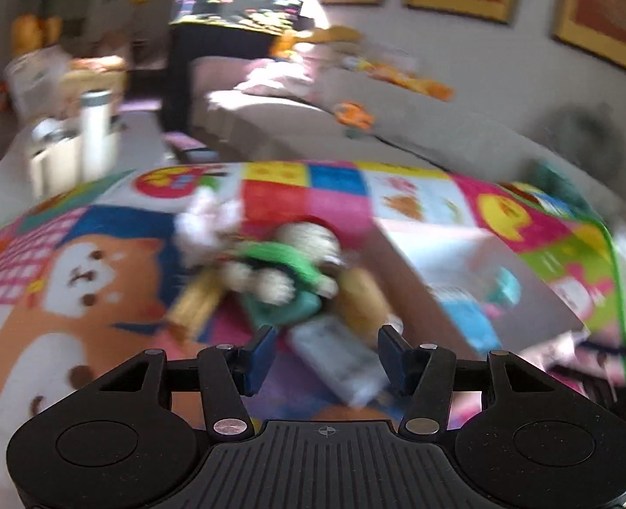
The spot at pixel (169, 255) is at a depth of 12.3 in.
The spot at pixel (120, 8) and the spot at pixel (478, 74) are 199.4 in apart.
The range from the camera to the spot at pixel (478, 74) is 49.0 in.
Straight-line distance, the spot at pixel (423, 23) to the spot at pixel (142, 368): 77.9 in.
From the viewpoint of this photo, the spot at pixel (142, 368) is 3.3 in away.
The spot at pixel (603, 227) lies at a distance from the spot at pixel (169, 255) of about 26.6 in.
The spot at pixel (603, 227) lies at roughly 16.1 in from the camera.
